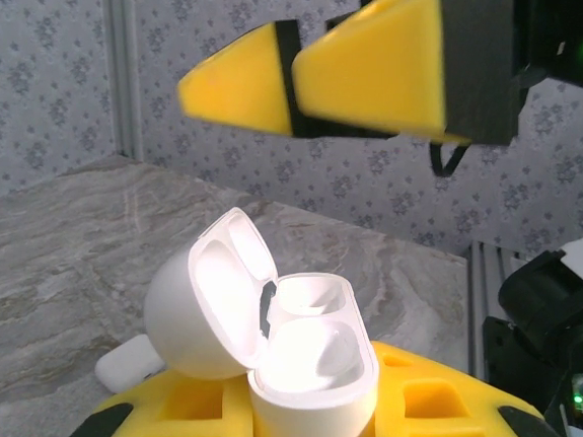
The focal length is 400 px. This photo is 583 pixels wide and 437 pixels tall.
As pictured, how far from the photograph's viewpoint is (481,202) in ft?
2.166

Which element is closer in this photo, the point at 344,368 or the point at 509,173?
the point at 344,368

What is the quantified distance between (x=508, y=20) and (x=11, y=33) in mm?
727

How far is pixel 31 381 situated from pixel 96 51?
61.9cm

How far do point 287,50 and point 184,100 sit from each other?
6.0 cm

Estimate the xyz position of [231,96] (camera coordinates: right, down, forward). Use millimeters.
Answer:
(-28, -58, 190)

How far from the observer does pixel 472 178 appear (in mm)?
650

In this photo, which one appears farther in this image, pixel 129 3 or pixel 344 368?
pixel 129 3

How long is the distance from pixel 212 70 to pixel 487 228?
0.624 metres

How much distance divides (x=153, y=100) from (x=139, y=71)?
61 millimetres

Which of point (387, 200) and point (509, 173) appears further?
point (387, 200)

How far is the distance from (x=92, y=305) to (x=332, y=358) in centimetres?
45.5

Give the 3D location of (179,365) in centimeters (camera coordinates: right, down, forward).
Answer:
(-1.7, 2.2, 6.1)

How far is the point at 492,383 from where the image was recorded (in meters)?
0.410

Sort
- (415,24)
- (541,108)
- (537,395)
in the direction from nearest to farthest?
1. (415,24)
2. (537,395)
3. (541,108)

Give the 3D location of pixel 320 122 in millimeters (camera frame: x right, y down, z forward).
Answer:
(16, -53, 219)

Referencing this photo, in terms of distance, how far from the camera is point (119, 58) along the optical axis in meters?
0.783

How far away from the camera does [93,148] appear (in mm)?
813

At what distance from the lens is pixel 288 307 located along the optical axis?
0.276 feet

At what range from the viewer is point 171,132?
2.754 feet

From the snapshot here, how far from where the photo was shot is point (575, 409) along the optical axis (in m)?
0.404

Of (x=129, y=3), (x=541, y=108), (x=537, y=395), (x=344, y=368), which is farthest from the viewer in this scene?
(x=129, y=3)

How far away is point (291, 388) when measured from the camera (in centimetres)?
6.2
